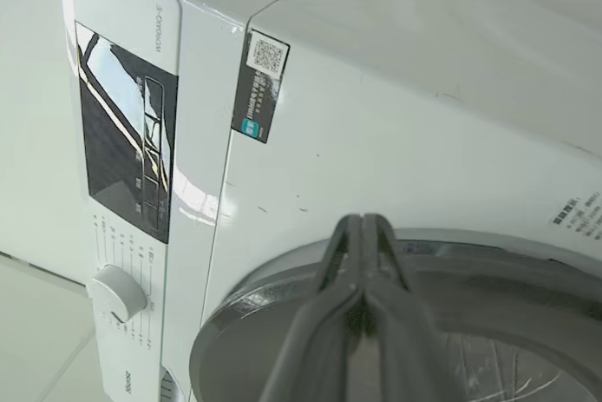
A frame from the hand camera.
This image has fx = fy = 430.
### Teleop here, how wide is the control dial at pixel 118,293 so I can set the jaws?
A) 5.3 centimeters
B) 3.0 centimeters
A

